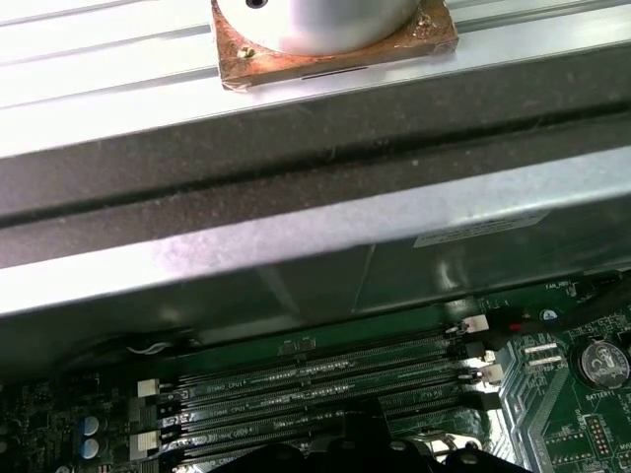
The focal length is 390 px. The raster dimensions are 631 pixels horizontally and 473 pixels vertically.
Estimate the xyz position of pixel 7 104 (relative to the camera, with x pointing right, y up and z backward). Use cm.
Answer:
(-21.0, 9.3, -26.2)

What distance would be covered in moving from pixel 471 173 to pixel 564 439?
17.7cm

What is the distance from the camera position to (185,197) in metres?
0.04

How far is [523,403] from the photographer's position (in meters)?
0.17

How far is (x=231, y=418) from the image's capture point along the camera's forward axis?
0.564 feet

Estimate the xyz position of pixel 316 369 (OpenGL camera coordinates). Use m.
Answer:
(0.000, -0.058, -0.178)

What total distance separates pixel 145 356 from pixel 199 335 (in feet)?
0.11

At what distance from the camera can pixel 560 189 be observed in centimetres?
4.3

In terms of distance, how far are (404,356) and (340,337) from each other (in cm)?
3.0

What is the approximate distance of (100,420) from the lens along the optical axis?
0.570ft

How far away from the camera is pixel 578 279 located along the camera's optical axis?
0.19 m

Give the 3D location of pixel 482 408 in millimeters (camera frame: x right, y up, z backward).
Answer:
(72, -72, -166)

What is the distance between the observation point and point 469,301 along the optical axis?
7.28 inches

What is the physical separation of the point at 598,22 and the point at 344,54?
174 mm

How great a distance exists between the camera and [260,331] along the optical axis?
0.595 feet

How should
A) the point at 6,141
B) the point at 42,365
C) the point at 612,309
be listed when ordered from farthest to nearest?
1. the point at 6,141
2. the point at 612,309
3. the point at 42,365

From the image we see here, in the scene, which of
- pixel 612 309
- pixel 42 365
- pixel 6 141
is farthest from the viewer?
pixel 6 141

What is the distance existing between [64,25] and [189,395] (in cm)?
28.4

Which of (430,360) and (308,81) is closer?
(430,360)

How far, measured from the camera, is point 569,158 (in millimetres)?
44

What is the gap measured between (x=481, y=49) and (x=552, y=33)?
0.05 meters

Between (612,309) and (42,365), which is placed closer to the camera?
(42,365)

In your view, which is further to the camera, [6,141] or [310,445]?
[6,141]
